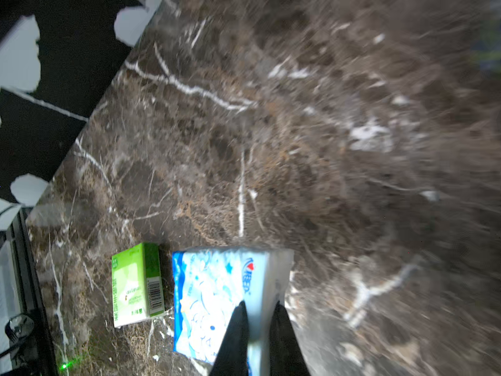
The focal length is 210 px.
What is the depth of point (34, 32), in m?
0.312
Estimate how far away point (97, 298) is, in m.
0.285
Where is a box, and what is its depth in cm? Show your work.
Location: (137, 291)
Opposite edges: (112, 287), (161, 281)
Span in the image = √((161 - 112)² + (287 - 281)²) = 49 px
True span ≈ 5.5 cm
Depth = focal length × true span / span in the image = 210 × 5.5 / 49 = 23.6 cm
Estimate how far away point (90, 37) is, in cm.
35.0
